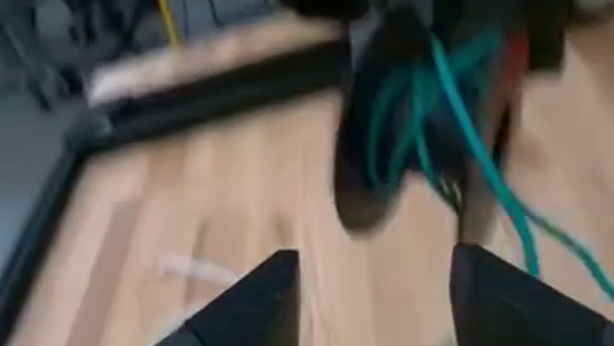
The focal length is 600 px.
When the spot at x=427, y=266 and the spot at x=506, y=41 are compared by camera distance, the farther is the spot at x=427, y=266.
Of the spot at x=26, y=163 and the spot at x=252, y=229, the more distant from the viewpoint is the spot at x=26, y=163.
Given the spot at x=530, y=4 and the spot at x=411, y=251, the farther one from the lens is the spot at x=411, y=251.
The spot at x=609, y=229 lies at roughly 13.4 inches from the camera.
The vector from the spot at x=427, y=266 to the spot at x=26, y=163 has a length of 85.0 inches.
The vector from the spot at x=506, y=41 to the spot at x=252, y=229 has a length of 11.2 inches.
